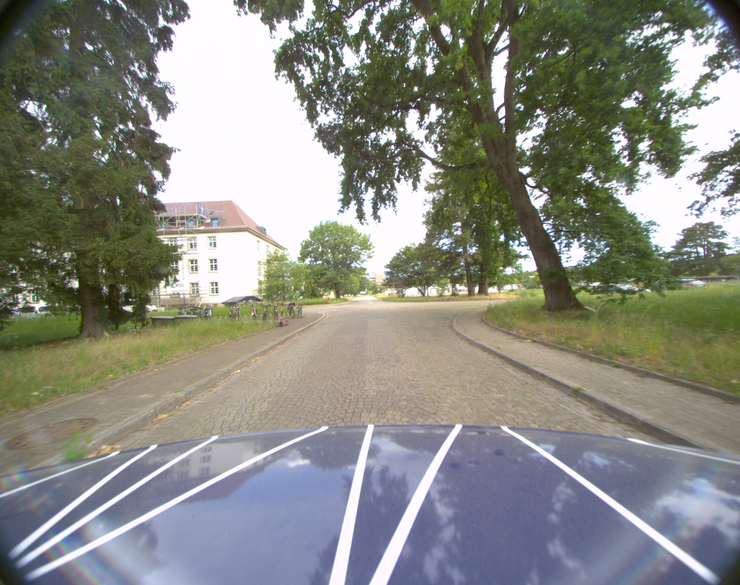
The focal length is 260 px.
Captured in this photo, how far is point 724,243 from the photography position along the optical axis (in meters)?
72.4

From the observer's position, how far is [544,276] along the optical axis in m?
11.7

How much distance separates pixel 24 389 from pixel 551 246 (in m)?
16.0

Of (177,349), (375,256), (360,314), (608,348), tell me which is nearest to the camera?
(608,348)

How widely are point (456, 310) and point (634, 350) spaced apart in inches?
628

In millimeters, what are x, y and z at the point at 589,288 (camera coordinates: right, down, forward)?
(7217, -212, 8616)

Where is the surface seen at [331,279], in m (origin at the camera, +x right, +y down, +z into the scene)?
(-7.95, -3.13, 51.84)

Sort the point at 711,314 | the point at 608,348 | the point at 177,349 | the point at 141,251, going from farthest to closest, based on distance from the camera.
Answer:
the point at 711,314
the point at 141,251
the point at 177,349
the point at 608,348

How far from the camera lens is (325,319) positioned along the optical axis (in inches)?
725

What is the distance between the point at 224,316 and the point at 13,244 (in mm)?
14357

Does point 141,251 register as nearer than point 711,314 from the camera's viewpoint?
Yes

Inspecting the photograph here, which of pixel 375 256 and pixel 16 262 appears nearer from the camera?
pixel 16 262

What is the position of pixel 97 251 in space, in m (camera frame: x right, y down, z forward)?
(-7.76, -1.25, 7.37)

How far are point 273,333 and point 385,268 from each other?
146ft

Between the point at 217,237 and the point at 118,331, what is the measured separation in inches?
1291

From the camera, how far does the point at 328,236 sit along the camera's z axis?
179ft

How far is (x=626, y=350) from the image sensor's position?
5584mm

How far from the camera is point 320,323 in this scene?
1569 centimetres

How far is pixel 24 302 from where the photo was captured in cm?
722

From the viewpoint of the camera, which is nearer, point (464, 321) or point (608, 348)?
point (608, 348)

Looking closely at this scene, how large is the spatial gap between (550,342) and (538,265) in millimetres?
6729

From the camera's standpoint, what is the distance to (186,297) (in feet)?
129

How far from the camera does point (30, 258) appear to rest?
6.27 m
